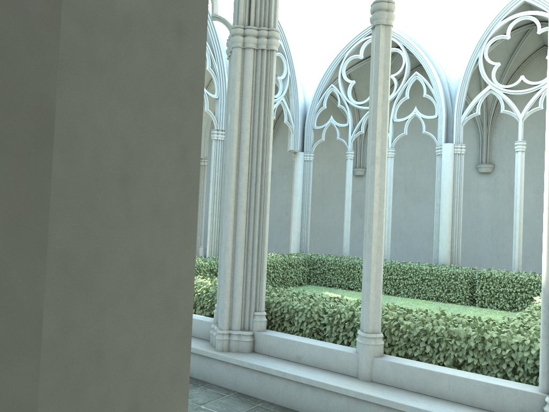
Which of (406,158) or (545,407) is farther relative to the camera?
(406,158)

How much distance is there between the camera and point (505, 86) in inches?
467

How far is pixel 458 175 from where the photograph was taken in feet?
40.6

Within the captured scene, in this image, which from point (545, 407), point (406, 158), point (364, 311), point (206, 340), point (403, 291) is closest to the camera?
point (545, 407)

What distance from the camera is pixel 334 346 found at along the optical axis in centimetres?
489

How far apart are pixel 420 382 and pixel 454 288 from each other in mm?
7612

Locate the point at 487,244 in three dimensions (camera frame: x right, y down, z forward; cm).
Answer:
(708, 127, 1580)

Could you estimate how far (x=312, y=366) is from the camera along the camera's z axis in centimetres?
492

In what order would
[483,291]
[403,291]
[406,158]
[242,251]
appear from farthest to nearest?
[406,158] → [403,291] → [483,291] → [242,251]

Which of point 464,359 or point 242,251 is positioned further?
point 242,251

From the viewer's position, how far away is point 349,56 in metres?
14.6

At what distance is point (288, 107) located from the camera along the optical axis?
47.0 ft

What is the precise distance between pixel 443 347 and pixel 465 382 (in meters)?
0.49

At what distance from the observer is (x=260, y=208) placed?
17.9 feet

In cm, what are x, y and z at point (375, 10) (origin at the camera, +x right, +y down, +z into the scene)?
(100, -194, 471)

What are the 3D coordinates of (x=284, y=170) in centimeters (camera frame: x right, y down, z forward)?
(46, -156, 2075)

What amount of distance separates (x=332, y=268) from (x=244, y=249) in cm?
828

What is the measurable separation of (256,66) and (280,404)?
12.1ft

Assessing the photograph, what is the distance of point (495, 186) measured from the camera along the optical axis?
15750mm

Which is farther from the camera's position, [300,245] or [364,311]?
[300,245]

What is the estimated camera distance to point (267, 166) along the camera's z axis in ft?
18.0

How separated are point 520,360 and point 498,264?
12448 millimetres

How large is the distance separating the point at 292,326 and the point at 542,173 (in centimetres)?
1269
